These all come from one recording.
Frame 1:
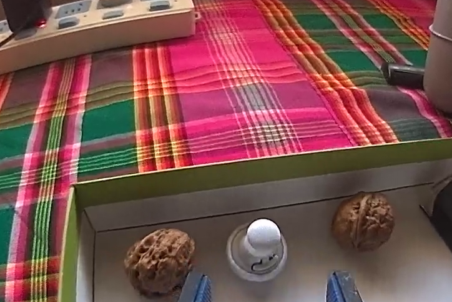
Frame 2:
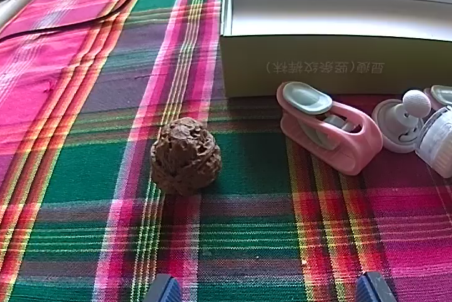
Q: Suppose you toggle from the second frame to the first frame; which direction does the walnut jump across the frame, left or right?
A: right
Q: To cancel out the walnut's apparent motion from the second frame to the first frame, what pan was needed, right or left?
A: right
